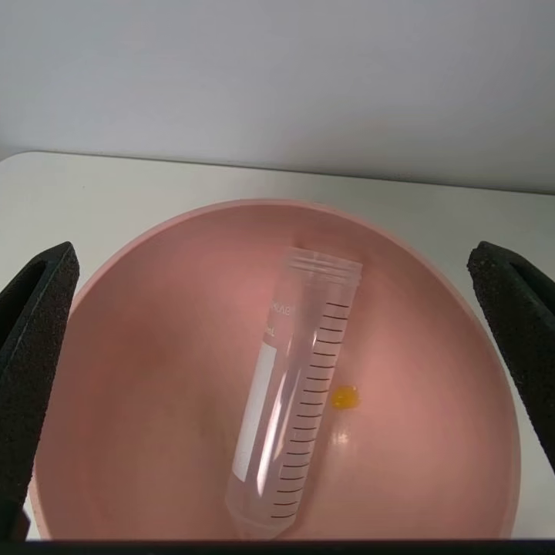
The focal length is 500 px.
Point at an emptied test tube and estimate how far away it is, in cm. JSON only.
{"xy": [294, 394], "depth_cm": 18.2}
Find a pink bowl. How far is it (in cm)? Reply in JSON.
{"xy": [116, 432], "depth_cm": 19.0}
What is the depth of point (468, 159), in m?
0.25
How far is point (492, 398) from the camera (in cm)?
15.5
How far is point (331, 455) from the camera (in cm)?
21.3
